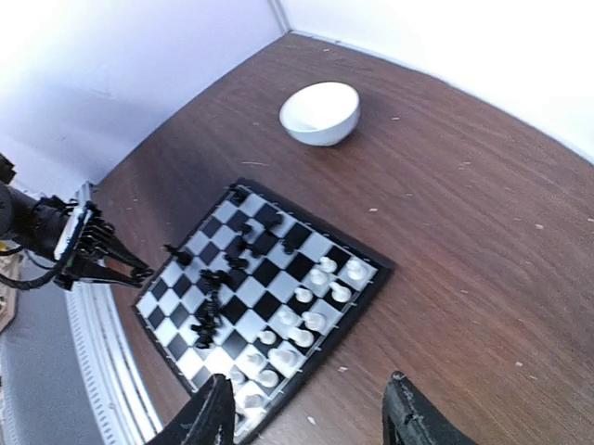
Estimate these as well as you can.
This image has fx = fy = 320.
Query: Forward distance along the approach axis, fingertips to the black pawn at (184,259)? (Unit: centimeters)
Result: Roughly 32.0cm.
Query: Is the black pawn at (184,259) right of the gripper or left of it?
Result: Left.
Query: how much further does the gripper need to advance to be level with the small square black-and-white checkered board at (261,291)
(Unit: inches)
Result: Roughly 10.0in.
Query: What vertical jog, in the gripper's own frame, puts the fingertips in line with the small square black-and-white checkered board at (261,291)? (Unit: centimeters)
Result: Down by 14.8cm.
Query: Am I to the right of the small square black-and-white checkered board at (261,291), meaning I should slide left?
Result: Yep.
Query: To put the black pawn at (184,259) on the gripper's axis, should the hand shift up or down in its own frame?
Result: Down.
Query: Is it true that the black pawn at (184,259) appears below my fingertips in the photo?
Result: Nope.
